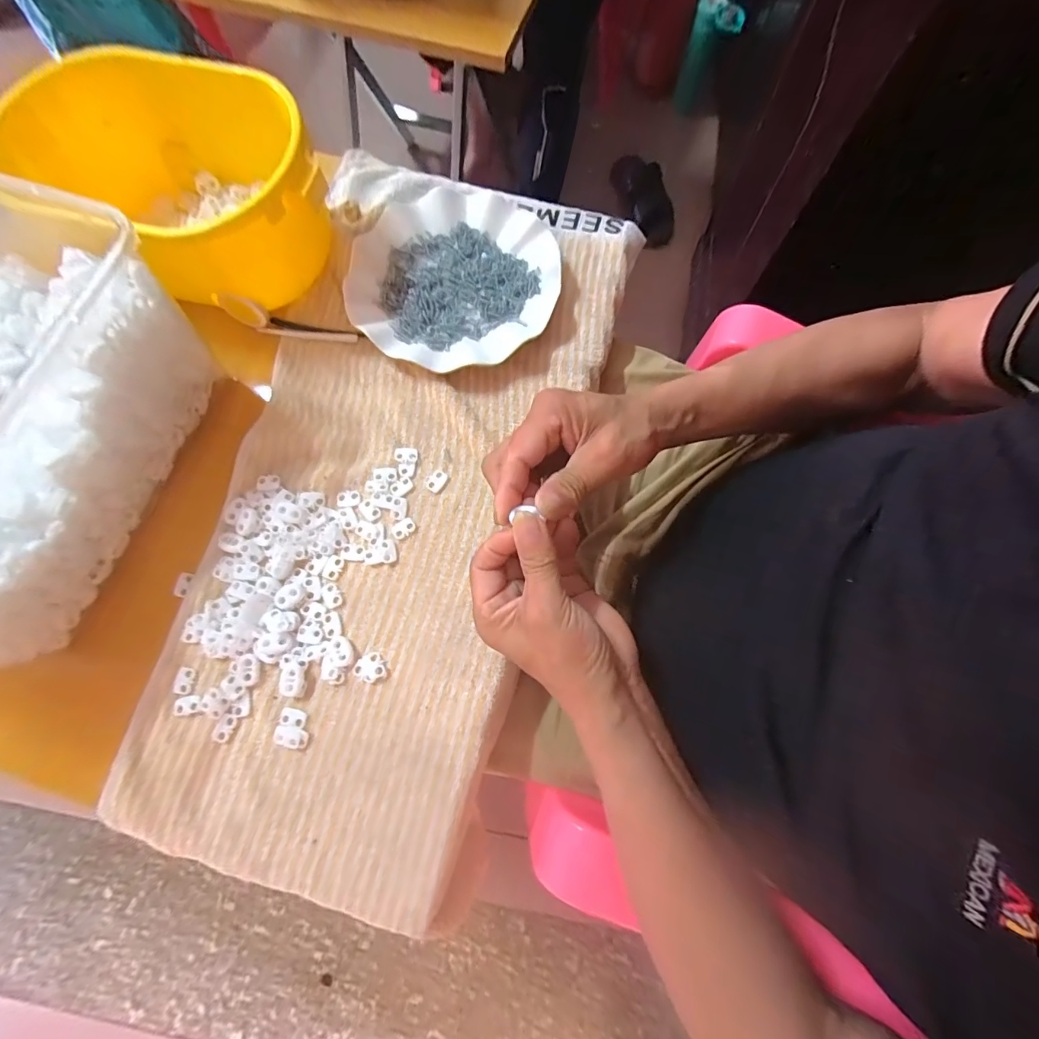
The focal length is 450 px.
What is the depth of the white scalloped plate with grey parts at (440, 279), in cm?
41.1
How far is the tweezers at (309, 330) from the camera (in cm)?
40.7
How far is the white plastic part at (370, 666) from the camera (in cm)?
33.0
